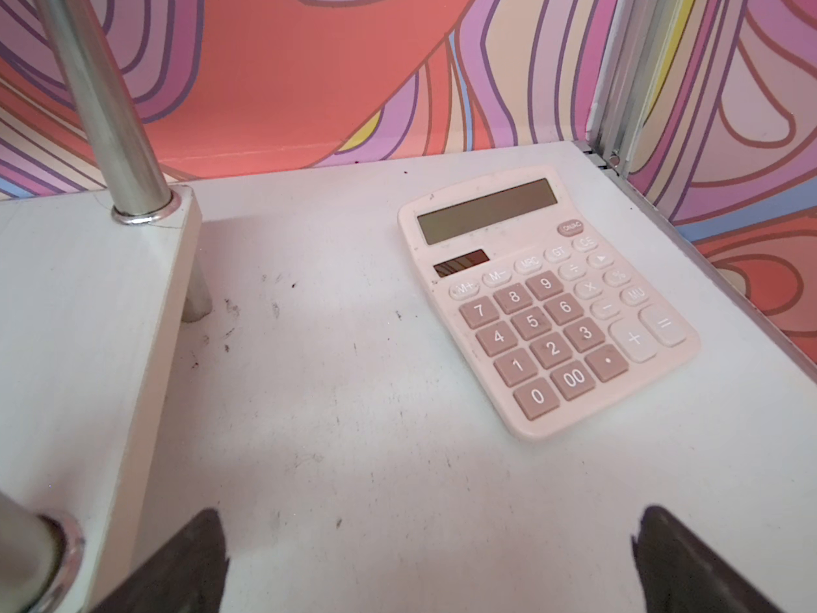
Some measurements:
Gripper needs to go left or right to reach the calculator located at (568,334)?
I'd say right.

How much approach distance remains between the fingertips and the calculator located at (568,334) (millimetres)?
That'd be 136 millimetres.

